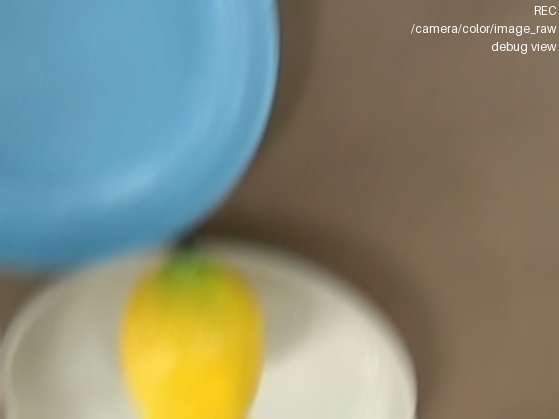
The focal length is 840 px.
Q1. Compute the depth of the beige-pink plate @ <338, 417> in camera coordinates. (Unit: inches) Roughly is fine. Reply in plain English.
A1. 16 in or so.

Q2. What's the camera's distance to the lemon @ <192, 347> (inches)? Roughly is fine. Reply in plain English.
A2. It's about 13 in away.

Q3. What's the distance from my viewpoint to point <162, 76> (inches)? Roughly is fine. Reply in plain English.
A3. It's roughly 12 in from the lens.

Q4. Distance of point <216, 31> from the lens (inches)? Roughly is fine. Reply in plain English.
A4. 11 in, roughly.

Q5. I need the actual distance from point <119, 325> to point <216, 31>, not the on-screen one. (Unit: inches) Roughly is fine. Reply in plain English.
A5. I get 6 in.

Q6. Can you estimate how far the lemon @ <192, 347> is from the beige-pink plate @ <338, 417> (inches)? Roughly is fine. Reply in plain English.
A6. 5 in or so.

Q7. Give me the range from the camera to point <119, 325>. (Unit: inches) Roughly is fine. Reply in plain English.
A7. Somewhere near 15 in.

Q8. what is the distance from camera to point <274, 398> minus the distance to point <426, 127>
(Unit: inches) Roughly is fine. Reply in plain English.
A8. Roughly 3 in.

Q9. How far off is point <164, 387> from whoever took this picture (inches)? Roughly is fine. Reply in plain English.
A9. It's 13 in away.

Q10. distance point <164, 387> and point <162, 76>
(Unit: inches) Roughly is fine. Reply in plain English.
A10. Estimated: 5 in.

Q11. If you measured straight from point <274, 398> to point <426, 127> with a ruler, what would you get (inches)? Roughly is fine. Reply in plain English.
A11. Best guess: 6 in.

